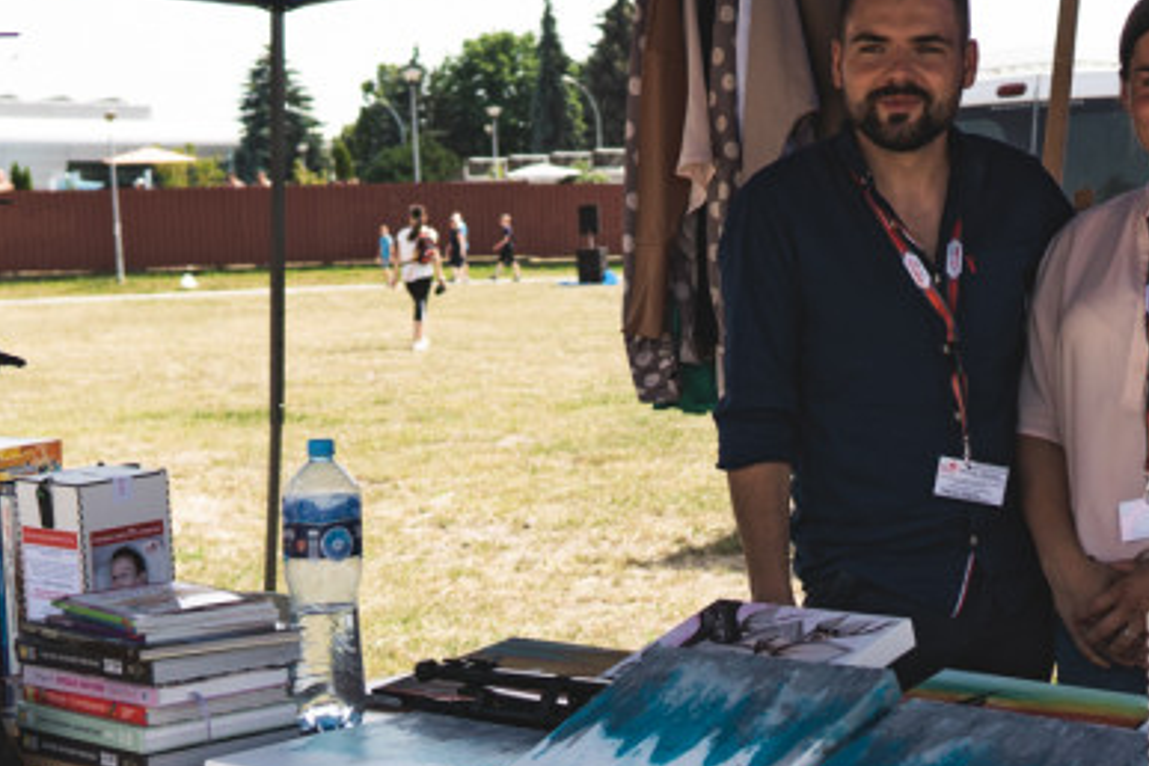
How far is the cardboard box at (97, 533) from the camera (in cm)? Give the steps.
Opposite edges: (5, 545), (172, 545)
Real span ≈ 24.1 cm
Apparent span = 172 - 5 = 167 px
Focal length ≈ 1910 px
Distance from the camera = focal length · real span / apparent span = 1910 · 24.1 / 167 = 275.6 cm
